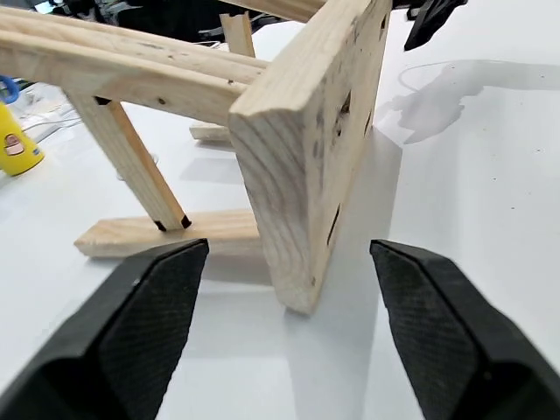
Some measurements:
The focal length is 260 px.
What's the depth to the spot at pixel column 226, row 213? 205 mm
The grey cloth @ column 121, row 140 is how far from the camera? I don't see any grey cloth in this image.
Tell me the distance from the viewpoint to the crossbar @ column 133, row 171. 159 mm
